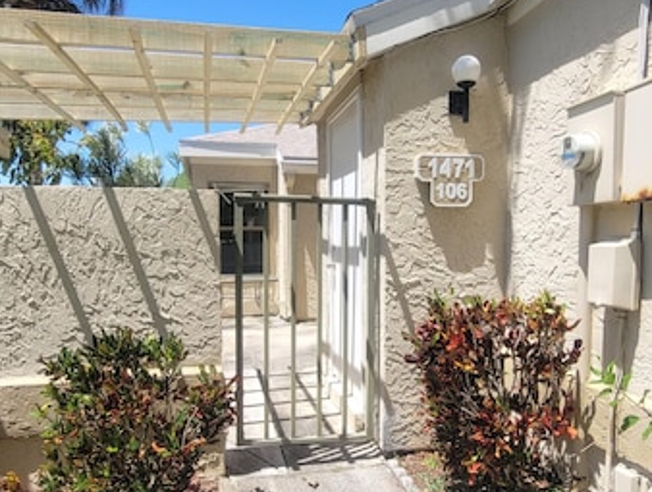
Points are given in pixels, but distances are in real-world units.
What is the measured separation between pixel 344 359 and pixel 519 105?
9.64ft

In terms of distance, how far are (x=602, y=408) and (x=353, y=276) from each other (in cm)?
251

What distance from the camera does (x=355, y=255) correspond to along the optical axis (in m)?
5.33

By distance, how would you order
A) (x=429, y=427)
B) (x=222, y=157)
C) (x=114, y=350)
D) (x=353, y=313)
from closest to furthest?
(x=114, y=350) < (x=429, y=427) < (x=353, y=313) < (x=222, y=157)

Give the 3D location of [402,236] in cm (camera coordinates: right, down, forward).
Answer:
(68, -6, 471)

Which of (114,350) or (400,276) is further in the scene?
(400,276)

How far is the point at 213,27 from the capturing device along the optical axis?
3930 millimetres

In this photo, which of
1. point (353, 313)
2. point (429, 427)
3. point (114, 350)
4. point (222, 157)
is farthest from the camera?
point (222, 157)

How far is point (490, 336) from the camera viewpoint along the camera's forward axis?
159 inches

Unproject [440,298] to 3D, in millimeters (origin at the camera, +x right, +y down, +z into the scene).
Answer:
(1048, 513, 4725)

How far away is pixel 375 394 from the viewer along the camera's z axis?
16.1 ft

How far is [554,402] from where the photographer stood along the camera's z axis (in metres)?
4.02

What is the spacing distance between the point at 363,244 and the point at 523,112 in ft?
6.10

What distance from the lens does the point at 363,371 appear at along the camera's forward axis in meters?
5.22

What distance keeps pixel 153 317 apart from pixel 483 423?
2833mm

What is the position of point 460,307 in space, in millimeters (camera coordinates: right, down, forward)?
(1128, 554, 4348)

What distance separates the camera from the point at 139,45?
13.1ft

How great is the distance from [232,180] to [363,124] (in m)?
6.86

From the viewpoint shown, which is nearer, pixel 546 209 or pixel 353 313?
pixel 546 209

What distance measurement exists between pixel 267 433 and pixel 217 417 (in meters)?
1.57

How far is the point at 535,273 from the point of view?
4593 mm

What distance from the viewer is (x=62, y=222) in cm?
393

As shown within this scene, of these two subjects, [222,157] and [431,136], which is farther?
[222,157]
